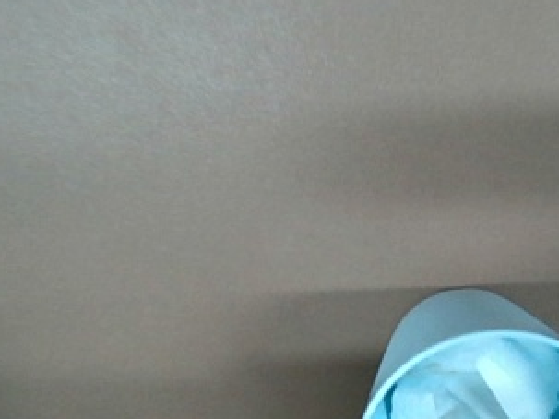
Operator: Determine whether the spot at (539, 331) is positioned farther from the camera than the spot at (6, 181).
Robot: nope
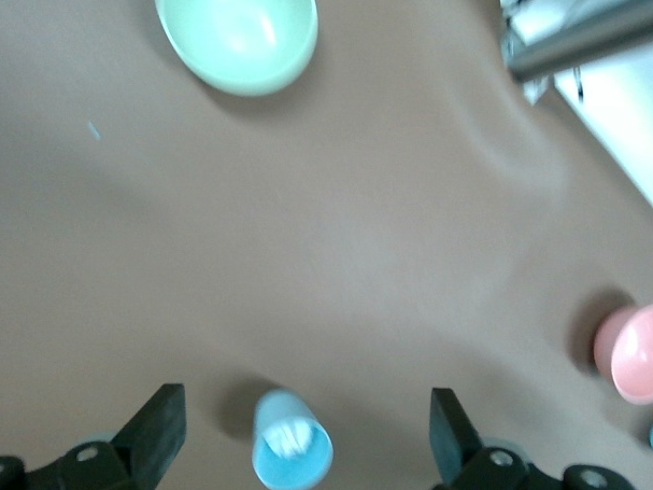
Operator: Determine whether the spot at (80, 69) is positioned farther from the camera than the spot at (427, 120).
Robot: nope
